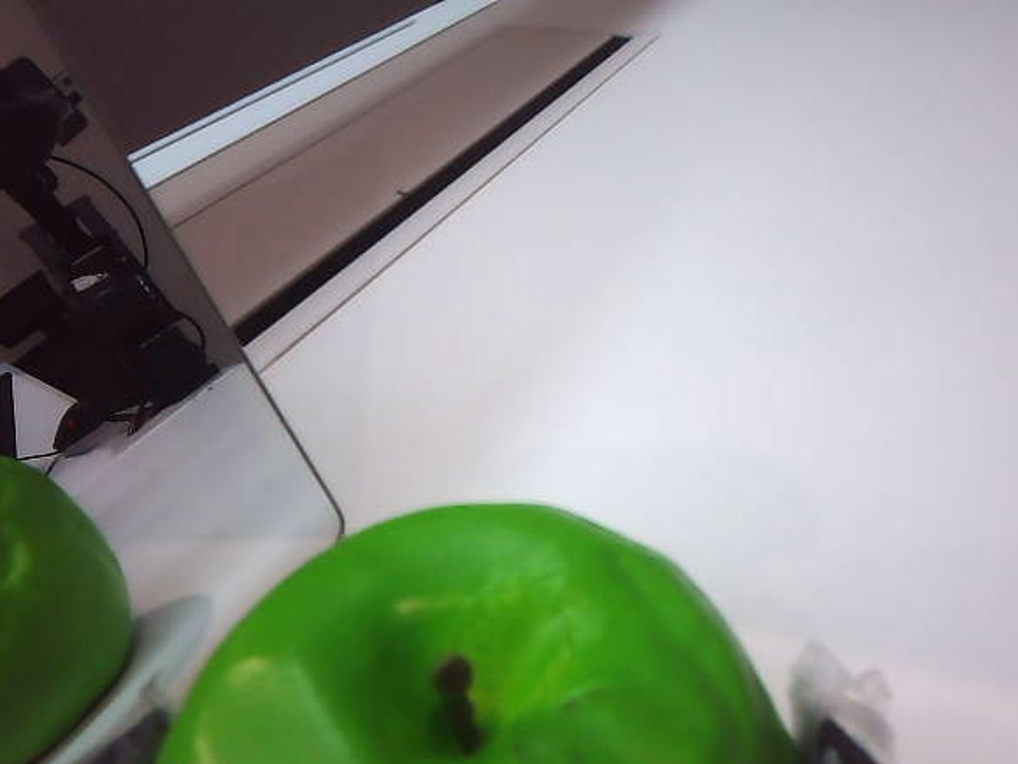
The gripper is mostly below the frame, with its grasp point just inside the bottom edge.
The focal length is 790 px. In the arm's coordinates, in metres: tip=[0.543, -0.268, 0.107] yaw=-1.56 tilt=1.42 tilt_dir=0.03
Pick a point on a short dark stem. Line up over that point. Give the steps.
Short dark stem: pixel (453, 675)
Spot straight below the gripper: (483, 742)
Offset right in the picture ≈ -0.003 m
Offset up in the picture ≈ 0.005 m
Picture right, in the arm's axes = (cos(yaw), sin(yaw)) = (cos(-1.56), sin(-1.56)) = (0.011, -1.000)
Picture up, in the arm's axes = (-sin(yaw), cos(yaw)) = (1.000, 0.011)
Move = offset right × picture right + offset up × picture up = -0.003 × (0.011, -1.000) + 0.005 × (1.000, 0.011) = (0.005, 0.003) m
New position = tip + move = (0.543, -0.268) + (0.005, 0.003) = (0.548, -0.265) m
Distance to move = √(0.005² + 0.003²) = 0.006 m
Already lined up (within 0.02 m)? 0.006 < 0.02, so yes
